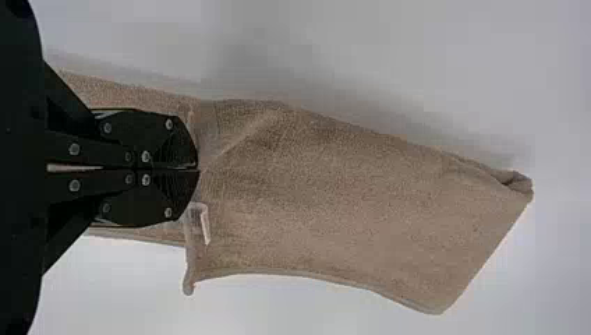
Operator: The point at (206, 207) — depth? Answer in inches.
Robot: 10.5 in
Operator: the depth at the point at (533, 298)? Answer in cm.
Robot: 40.5 cm
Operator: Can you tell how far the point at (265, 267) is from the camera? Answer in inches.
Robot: 11.9 in
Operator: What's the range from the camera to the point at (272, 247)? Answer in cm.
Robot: 29.1 cm
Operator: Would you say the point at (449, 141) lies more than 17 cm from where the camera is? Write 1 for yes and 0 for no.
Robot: 1
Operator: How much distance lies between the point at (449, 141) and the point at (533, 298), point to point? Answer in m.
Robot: 0.294 m
